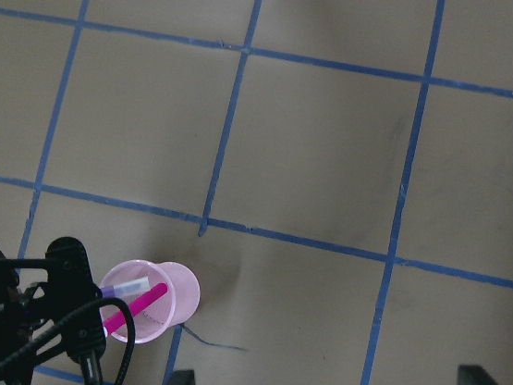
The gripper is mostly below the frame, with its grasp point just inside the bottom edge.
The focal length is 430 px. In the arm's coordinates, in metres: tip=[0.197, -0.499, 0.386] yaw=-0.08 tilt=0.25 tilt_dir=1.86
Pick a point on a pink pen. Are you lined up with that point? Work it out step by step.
Pink pen: pixel (147, 298)
Where the gripper would land: (332, 309)
Gap right in the image ≈ -0.207 m
Gap up in the image ≈ 0.020 m
Image right, in the arm's axes = (cos(yaw), sin(yaw)) = (cos(-0.08), sin(-0.08)) = (0.997, -0.080)
Image up, in the arm's axes = (-sin(yaw), cos(yaw)) = (0.080, 0.997)
Move = gap right · image right + gap up · image up = -0.207 · (0.997, -0.080) + 0.020 · (0.080, 0.997) = (-0.205, 0.036) m
Target = tip + move = (0.197, -0.499) + (-0.205, 0.036) = (-0.008, -0.463) m
Distance to move = √((-0.205)² + 0.036²) = 0.208 m
Lined up (within 0.02 m)? 0.208 ≥ 0.02, so no
